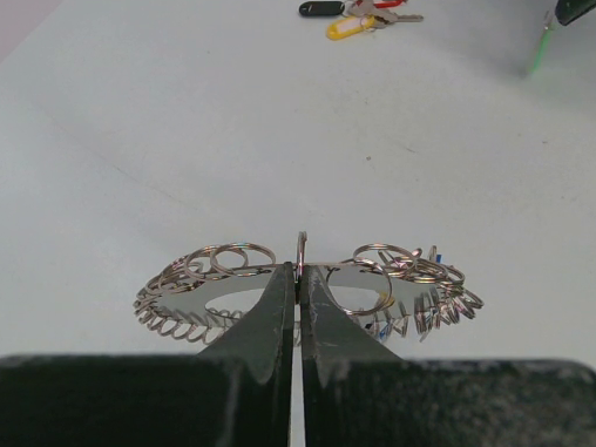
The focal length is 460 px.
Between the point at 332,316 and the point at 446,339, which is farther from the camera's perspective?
the point at 446,339

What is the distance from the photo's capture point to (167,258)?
1.341ft

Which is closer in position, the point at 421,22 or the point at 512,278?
the point at 512,278

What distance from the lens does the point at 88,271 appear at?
16.58 inches

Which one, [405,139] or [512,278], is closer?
[512,278]

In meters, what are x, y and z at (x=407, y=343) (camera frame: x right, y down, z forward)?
(0.082, 0.089, 0.340)

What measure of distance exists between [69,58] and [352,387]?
23.60 inches

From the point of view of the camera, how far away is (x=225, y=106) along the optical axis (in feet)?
1.496

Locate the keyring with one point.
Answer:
(393, 282)

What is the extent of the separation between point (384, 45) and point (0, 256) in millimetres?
428

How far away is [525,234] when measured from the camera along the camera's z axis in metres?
0.350

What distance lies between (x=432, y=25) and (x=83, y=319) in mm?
423

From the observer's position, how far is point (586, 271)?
331 mm

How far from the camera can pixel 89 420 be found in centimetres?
3.2

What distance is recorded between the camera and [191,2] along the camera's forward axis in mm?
519

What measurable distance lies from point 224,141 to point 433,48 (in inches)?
8.51

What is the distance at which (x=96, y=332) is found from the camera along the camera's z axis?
39.7 cm

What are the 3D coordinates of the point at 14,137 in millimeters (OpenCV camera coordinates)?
(-312, -94, 504)
